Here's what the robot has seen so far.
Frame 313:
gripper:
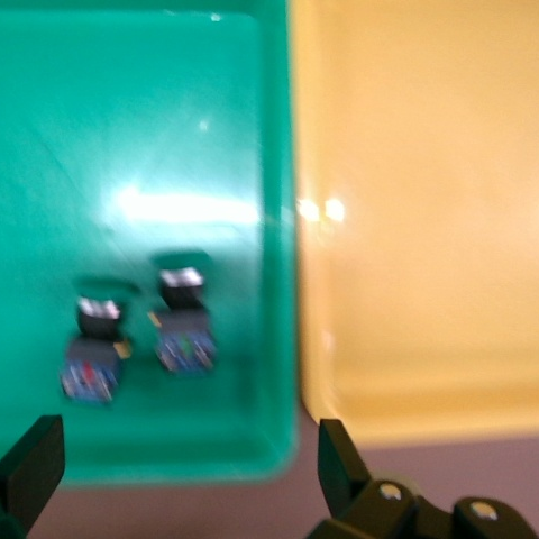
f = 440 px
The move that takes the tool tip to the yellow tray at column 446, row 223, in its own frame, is 17 cm right, 8 cm up and 15 cm forward.
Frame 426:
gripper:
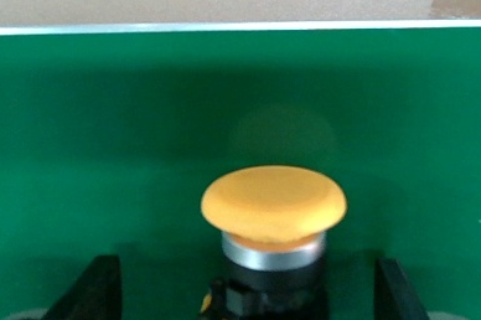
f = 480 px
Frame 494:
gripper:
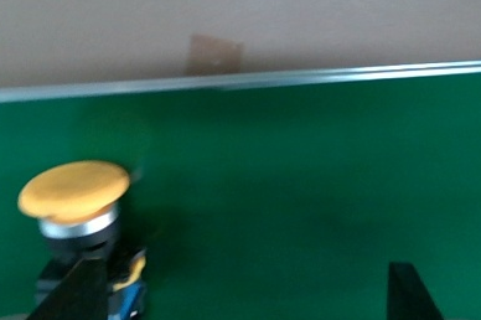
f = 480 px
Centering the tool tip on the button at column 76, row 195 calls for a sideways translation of 7 cm left.
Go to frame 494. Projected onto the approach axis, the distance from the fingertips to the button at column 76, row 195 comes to 2 cm.
